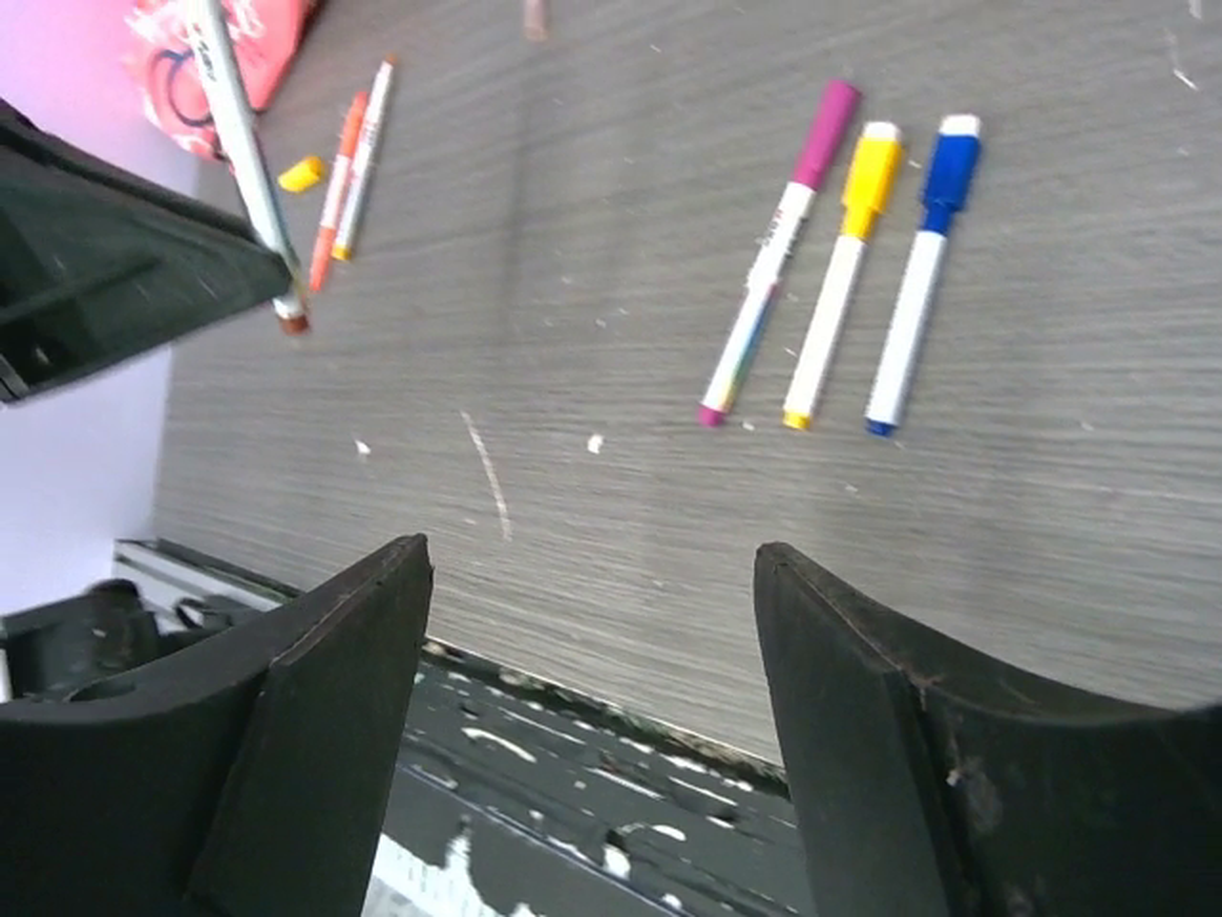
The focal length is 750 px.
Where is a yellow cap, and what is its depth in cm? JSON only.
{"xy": [875, 157], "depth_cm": 26.7}
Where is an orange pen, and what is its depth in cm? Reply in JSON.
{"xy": [354, 119], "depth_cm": 50.8}
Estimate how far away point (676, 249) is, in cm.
33.3
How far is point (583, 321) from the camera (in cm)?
36.4
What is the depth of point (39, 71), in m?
0.635
